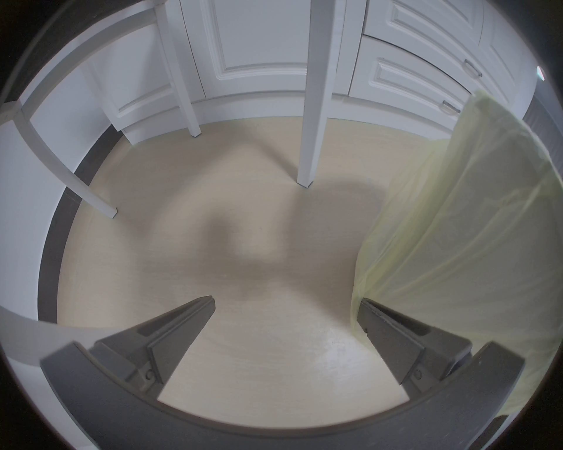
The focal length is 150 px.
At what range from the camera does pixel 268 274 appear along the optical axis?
21.9cm

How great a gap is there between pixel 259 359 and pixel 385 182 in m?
0.409

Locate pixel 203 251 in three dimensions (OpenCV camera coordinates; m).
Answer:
(-0.129, 0.042, 0.234)

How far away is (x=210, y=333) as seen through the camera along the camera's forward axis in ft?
0.596

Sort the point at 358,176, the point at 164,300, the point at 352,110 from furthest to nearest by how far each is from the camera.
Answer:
1. the point at 352,110
2. the point at 358,176
3. the point at 164,300

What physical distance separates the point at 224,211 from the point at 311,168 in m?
0.170

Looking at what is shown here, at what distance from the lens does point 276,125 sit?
385 mm

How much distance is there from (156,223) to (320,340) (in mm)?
361

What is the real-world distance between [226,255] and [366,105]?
552mm

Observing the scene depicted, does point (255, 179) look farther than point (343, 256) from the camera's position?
Yes

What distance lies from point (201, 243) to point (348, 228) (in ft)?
0.827

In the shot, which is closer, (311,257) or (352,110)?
(311,257)

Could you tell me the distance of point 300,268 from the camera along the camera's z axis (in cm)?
22.2

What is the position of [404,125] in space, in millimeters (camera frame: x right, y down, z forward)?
(438, -356, 382)

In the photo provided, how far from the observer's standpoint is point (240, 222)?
0.255 m

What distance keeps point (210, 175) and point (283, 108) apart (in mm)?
300

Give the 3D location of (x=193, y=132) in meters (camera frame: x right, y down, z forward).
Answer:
(-0.260, -0.274, 0.367)

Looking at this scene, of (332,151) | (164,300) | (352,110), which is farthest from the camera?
(352,110)

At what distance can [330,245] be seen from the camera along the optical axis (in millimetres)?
236

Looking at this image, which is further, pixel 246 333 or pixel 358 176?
pixel 358 176

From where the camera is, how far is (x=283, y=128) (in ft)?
1.240

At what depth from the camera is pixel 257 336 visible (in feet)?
0.598

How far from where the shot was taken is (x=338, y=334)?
0.591ft
